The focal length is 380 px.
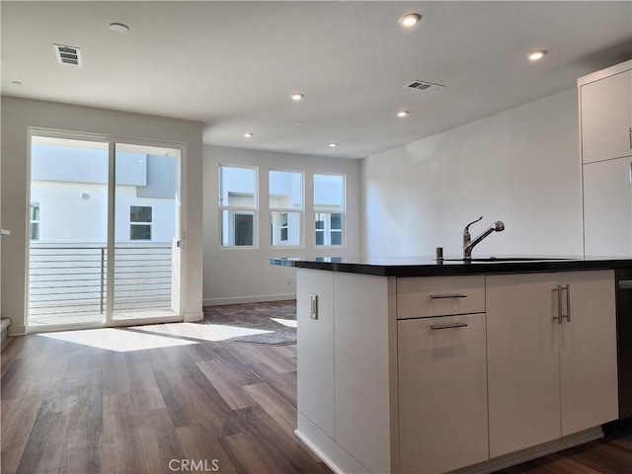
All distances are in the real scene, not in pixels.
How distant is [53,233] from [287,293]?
379cm

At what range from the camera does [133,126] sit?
4.88m

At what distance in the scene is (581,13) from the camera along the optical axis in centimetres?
271

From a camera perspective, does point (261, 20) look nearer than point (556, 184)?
Yes

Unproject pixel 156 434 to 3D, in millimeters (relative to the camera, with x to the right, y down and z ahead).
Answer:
(-847, 1047, 2033)

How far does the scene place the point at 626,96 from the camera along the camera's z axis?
300 centimetres

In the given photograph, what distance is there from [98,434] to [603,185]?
157 inches

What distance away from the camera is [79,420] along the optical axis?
220cm

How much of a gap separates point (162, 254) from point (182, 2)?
343 cm

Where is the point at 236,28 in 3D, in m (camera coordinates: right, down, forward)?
(-0.60, -1.57, 2.88)

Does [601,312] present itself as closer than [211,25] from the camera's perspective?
Yes

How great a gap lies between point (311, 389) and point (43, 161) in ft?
15.2

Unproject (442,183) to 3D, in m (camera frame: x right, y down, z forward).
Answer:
(1.93, -0.82, 5.83)

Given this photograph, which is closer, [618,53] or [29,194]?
[618,53]

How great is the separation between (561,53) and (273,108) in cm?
300

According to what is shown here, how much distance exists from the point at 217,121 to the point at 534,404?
4.79 m

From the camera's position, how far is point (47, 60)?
134 inches

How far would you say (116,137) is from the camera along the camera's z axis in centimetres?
480

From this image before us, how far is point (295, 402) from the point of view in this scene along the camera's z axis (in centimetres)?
246

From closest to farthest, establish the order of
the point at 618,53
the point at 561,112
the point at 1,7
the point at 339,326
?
the point at 339,326, the point at 1,7, the point at 618,53, the point at 561,112

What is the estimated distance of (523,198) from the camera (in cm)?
463

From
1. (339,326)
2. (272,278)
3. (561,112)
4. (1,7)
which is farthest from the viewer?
(272,278)

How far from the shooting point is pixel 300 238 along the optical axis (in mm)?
7316
